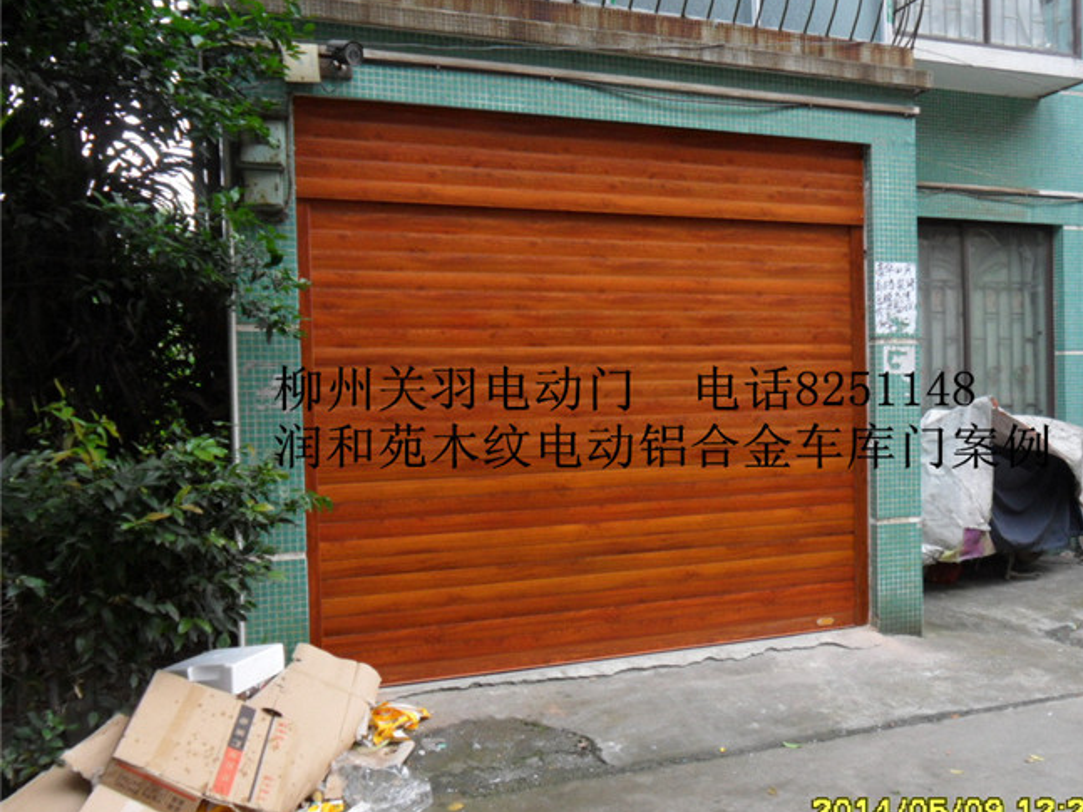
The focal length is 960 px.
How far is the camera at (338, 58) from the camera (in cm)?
378.0
